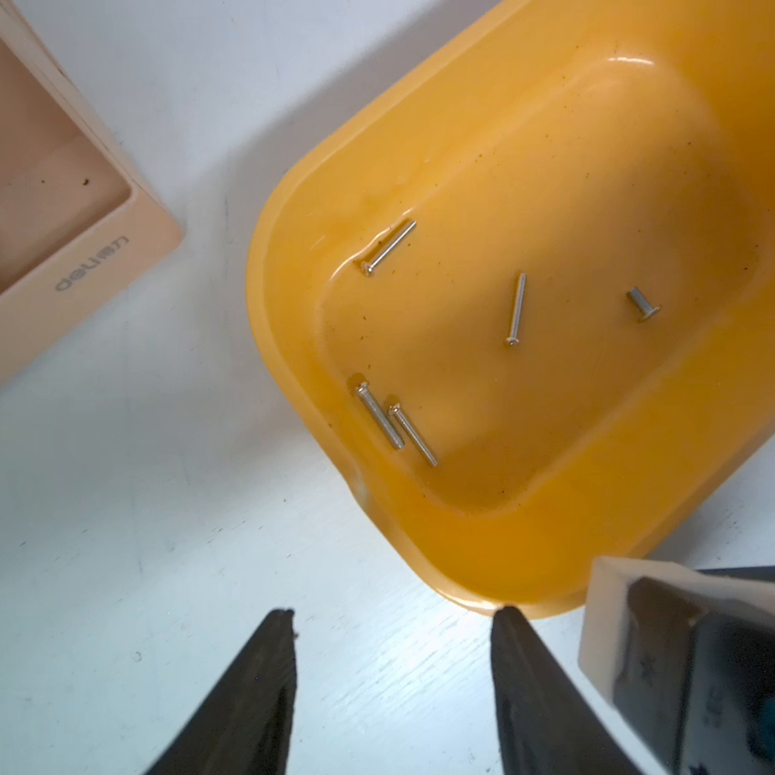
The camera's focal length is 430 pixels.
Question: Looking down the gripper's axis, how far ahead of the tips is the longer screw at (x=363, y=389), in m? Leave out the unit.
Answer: 0.110

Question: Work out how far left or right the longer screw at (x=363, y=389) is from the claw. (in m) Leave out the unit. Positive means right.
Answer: -0.016

